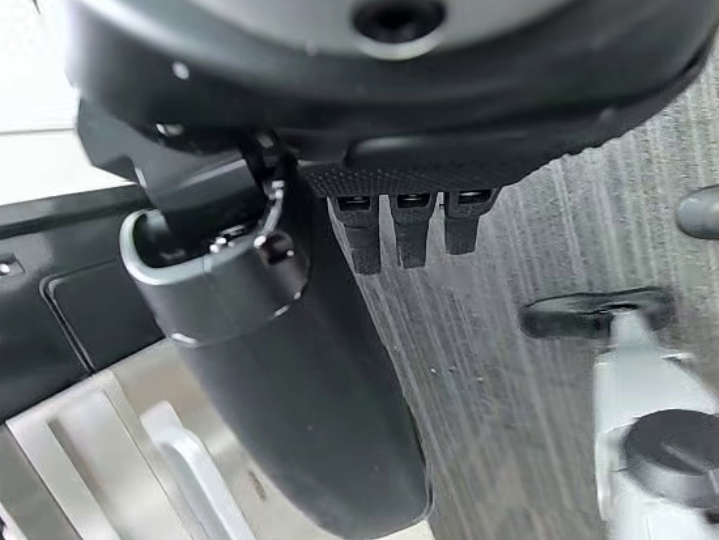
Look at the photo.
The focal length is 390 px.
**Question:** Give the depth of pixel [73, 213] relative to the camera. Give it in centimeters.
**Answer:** 30.5 centimeters

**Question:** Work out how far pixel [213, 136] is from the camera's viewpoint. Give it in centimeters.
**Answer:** 5.3 centimeters

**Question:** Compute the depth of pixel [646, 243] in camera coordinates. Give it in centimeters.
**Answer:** 57.5 centimeters

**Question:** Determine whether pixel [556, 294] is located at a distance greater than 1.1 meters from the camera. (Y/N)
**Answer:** N

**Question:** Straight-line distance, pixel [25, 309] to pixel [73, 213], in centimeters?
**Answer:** 8.0 centimeters

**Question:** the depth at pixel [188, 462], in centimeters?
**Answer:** 30.2 centimeters

